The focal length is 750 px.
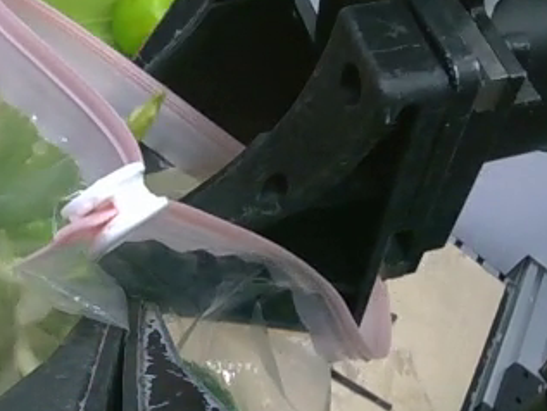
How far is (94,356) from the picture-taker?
10.7 centimetres

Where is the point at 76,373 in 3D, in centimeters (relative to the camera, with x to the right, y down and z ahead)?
(-2.7, 2.3, 9.9)

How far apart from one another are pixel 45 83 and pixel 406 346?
57.0cm

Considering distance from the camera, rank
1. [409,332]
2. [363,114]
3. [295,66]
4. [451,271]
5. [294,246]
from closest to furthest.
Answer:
[363,114] < [294,246] < [295,66] < [409,332] < [451,271]

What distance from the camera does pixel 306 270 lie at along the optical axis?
0.576 feet

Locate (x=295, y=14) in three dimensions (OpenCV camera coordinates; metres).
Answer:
(0.005, -0.050, 0.198)

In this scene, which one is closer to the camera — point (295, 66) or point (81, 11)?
point (295, 66)

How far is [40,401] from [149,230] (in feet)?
0.204

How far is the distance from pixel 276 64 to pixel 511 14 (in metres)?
0.065

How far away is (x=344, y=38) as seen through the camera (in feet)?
0.462

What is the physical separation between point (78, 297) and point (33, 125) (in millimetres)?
45

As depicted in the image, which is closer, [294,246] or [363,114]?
[363,114]

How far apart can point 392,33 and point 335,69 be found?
0.014m

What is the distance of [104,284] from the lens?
147 millimetres

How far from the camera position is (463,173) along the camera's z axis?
0.561ft

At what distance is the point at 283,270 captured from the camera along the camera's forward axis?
173 millimetres

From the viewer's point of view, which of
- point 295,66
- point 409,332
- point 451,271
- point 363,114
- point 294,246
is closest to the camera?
point 363,114

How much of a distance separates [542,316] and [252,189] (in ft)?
2.391

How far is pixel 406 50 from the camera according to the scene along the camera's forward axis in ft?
0.447

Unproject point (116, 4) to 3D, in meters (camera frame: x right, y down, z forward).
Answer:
(-0.167, -0.213, 0.770)

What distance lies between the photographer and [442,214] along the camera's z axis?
0.604 ft

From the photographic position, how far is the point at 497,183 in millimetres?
880
